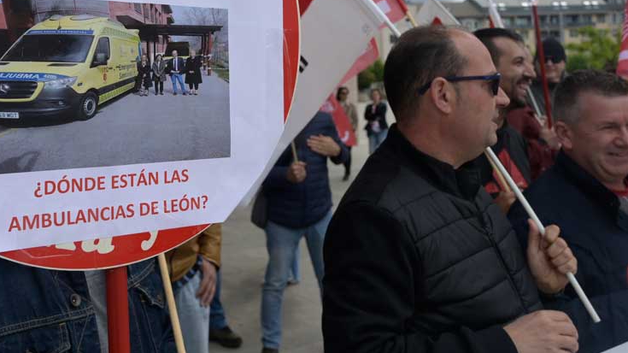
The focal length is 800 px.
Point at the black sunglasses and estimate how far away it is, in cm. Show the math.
Position in the image: (455, 79)
Endpoints: (417, 90), (501, 79)
Span in the image = √((501 − 417)² + (90 − 79)²) = 85 px
Physical span ≈ 14.2 cm
Distance = focal length × physical span ÷ span in the image = 800 × 14.2 ÷ 85 = 133.6 cm
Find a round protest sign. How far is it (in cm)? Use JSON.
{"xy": [68, 32], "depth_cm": 89.9}
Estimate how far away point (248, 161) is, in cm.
101.5
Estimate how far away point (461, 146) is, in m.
1.331
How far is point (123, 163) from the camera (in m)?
0.931
